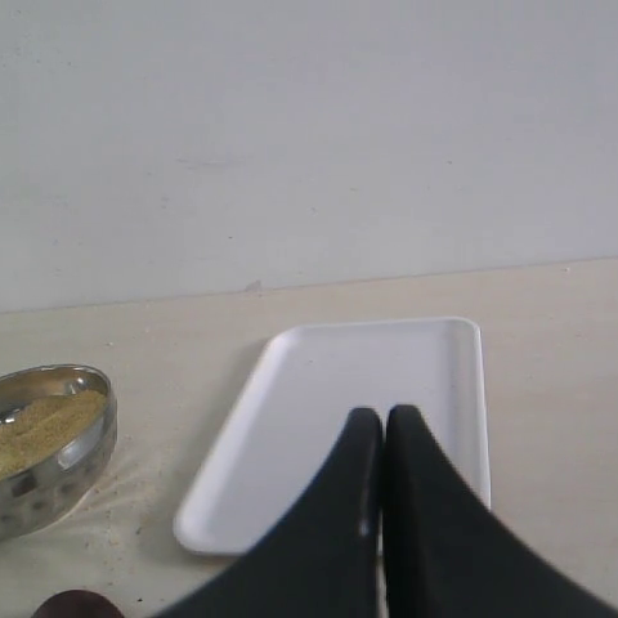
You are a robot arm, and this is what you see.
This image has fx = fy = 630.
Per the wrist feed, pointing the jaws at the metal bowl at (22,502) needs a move down.
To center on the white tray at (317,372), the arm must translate left.
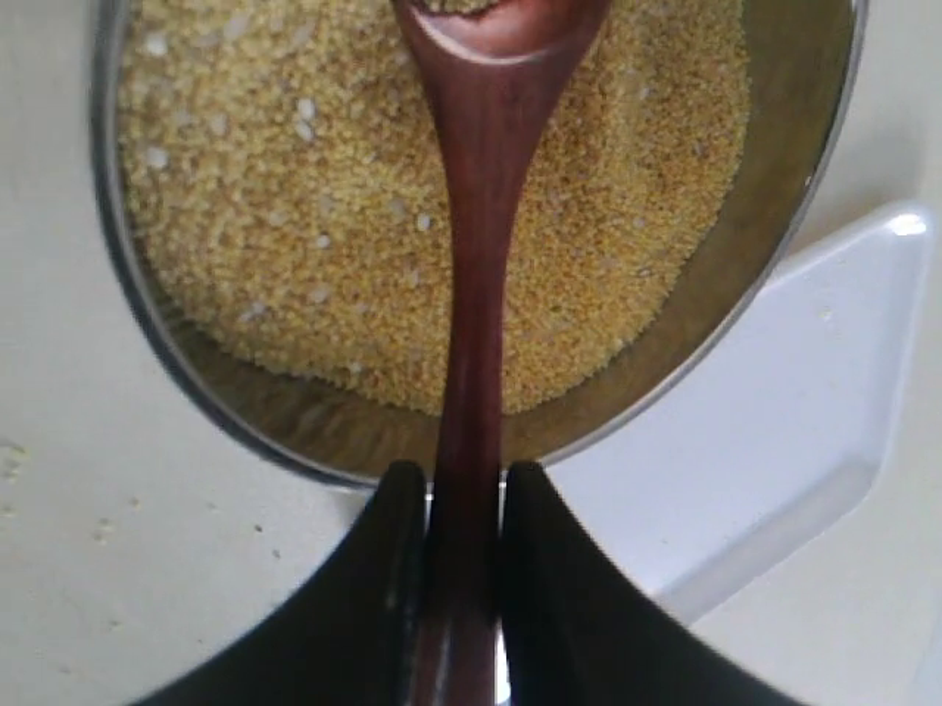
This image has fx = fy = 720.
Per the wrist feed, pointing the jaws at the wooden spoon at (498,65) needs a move up.
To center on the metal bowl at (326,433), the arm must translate left.
